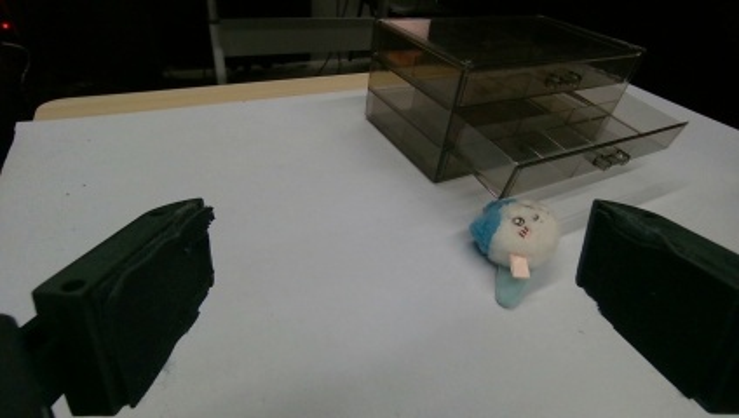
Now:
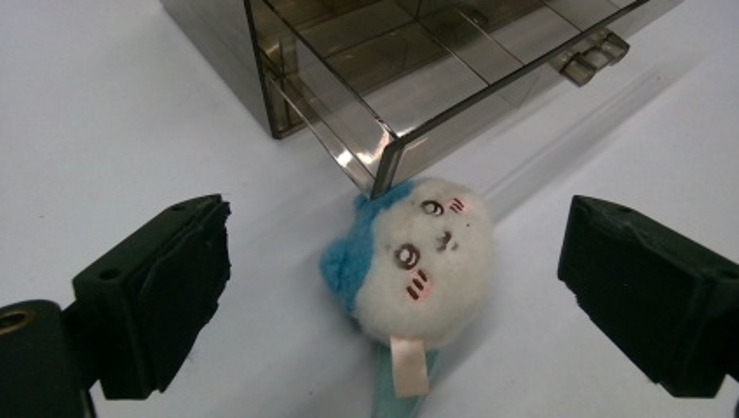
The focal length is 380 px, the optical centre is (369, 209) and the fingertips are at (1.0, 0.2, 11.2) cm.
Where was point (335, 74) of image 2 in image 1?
[490, 139]
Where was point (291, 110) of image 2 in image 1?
[449, 168]
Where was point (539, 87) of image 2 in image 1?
[581, 169]
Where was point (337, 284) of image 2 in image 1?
[482, 232]
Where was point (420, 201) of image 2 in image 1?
[523, 204]
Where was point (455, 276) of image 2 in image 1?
[542, 231]
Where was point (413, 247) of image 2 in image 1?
[521, 218]
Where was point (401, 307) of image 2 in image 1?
[516, 239]
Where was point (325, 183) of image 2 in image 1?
[464, 205]
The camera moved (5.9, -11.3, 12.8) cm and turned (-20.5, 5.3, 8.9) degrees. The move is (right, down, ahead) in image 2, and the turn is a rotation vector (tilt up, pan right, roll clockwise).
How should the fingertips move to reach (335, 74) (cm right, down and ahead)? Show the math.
Match in image 1: (490, 139)
Lens distortion: small
Without the rotation = (490, 139) rotated by (20.5, -5.3, -8.9) degrees = (442, -33)
Disparity in x = 442 - 335 = 107 px
Pixels from centre = 442 - 369 = 73 px
Depth = (focal length * move right - pixels from centre * move ahead) / disparity = (380 * 5.9 - 73 * 12.8) / 107 = (2242 - 934.4) / 107 = 1307.6 / 107 = 12.2 cm
Right of the camera = (x - centre x) * depth / focal length = (335 - 369) * 12.2 / 380 = -1.1 cm
Down from the camera = (y - centre y) * depth / focal length = (74 - 209) * 12.2 / 380 = -4.3 cm
From the fingertips = (right, down, depth) - fingertips = (-1.1, -4.3, 12.2) - (1.0, 0.2, 11.2) = (-2.1, -4.5, 1.0) cm
Between the fingers? no
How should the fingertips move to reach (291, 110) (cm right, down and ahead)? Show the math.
Match in image 1: (449, 168)
Lens distortion: small
Without the rotation = (449, 168) rotated by (20.5, -5.3, -8.9) degrees = (400, 10)
Disparity in x = 400 - 291 = 109 px
Pixels from centre = 400 - 369 = 31 px
Depth = (focal length * move right - pixels from centre * move ahead) / disparity = (380 * 5.9 - 31 * 12.8) / 109 = (2242 - 396.8) / 109 = 1845.2 / 109 = 16.9 cm
Right of the camera = (x - centre x) * depth / focal length = (291 - 369) * 16.9 / 380 = -3.5 cm
Down from the camera = (y - centre y) * depth / focal length = (110 - 209) * 16.9 / 380 = -4.4 cm
From the fingertips = (right, down, depth) - fingertips = (-3.5, -4.4, 16.9) - (1.0, 0.2, 11.2) = (-4.5, -4.6, 5.7) cm
Between the fingers? no
